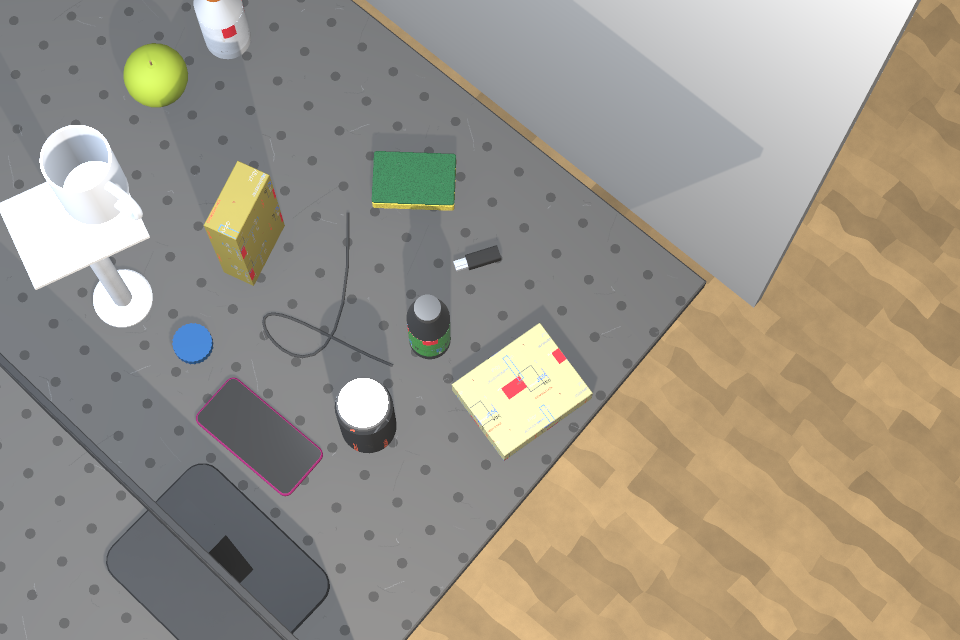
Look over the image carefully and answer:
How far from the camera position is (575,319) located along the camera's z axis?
2.40 m

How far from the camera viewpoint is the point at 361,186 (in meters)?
2.44

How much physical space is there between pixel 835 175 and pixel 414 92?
3.728 ft

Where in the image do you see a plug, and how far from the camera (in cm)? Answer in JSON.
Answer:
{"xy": [478, 259], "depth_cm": 240.7}

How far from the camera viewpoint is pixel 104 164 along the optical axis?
2111 mm

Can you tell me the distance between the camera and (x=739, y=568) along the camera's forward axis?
322.7 cm

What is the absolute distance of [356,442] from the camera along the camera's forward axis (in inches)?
90.69

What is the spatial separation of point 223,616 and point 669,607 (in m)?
1.09

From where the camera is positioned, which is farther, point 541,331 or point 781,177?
point 781,177

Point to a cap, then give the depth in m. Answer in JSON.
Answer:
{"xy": [192, 343], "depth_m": 2.382}

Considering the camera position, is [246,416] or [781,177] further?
[781,177]

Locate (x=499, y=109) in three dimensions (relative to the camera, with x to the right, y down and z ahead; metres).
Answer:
(0.033, -0.353, 3.417)

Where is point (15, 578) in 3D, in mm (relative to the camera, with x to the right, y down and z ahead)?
(-531, 295, 2326)

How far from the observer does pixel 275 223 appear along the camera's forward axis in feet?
7.80

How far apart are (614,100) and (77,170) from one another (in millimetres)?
1096

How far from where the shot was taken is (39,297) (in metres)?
2.41

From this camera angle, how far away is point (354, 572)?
233.0 cm

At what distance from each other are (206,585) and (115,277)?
36.4cm
